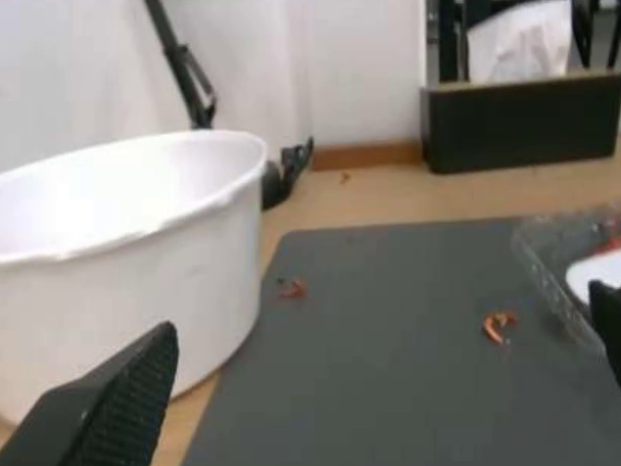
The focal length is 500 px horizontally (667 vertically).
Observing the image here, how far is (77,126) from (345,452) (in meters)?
0.690

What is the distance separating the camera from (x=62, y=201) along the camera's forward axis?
16.80 inches

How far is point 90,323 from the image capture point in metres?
0.267

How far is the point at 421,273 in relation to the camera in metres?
0.397

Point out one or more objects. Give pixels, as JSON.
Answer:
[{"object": "bowl", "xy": [83, 253]}]

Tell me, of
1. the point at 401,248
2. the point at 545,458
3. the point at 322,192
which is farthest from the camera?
the point at 322,192

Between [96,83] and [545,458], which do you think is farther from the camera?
[96,83]

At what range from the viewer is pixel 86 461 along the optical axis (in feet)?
0.263

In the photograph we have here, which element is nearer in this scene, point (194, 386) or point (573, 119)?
point (194, 386)

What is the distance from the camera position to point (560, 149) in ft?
1.895

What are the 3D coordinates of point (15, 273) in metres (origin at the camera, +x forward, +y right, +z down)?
(0.248, -0.144, 0.015)

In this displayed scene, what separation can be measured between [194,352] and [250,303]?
5.6cm

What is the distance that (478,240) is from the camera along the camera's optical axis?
431 millimetres

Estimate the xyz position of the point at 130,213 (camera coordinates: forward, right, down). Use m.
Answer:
(0.451, -0.160, -0.013)

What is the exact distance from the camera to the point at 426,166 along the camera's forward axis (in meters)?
0.647

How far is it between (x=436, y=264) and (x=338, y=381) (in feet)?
0.481

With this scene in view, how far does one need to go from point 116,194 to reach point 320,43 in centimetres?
33.0

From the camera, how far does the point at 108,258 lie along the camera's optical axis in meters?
0.254
